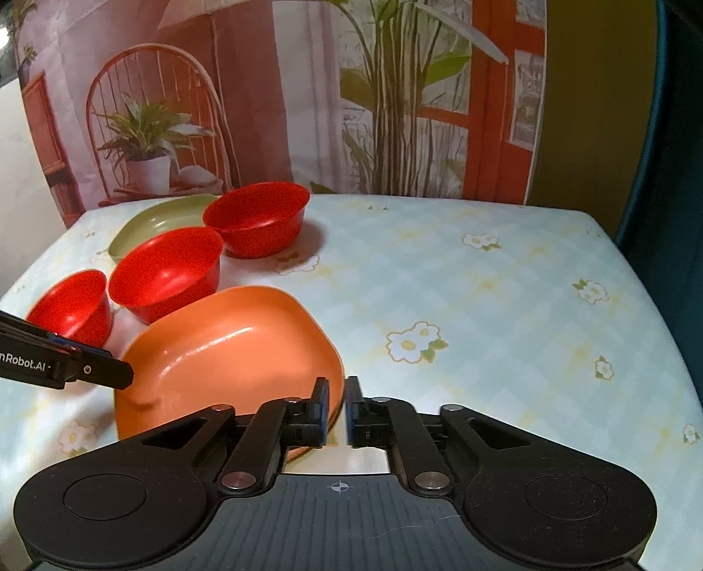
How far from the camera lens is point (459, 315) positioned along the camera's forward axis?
10.19 inches

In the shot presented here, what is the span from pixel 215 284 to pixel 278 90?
0.357m

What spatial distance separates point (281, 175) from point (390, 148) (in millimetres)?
199

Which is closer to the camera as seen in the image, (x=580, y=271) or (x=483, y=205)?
(x=580, y=271)

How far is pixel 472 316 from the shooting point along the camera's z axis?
25.8 cm

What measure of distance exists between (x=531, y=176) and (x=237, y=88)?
488 millimetres

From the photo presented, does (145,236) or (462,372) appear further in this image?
(145,236)

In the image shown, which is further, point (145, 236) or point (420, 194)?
point (420, 194)

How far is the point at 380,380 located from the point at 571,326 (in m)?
0.181

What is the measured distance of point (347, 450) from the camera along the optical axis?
0.184 meters

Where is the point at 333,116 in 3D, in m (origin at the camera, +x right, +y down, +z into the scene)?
(-0.009, -0.292, 0.444)

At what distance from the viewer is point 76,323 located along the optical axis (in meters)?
0.271

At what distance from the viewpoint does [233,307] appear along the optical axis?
226 millimetres

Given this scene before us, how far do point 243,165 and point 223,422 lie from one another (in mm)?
567

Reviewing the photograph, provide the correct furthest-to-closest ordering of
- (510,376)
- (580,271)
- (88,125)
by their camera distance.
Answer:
(88,125), (580,271), (510,376)

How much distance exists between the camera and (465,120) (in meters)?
0.390

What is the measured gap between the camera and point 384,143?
45.4 centimetres

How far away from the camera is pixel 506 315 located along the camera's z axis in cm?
25.4

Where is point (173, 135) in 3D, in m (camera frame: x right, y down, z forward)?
(-0.320, -0.329, 0.512)

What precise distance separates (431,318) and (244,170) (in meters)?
0.464

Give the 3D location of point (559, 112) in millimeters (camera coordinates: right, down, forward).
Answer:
(321, -284, 335)

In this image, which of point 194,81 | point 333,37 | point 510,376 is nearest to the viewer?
point 510,376

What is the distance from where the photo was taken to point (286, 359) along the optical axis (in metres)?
0.203
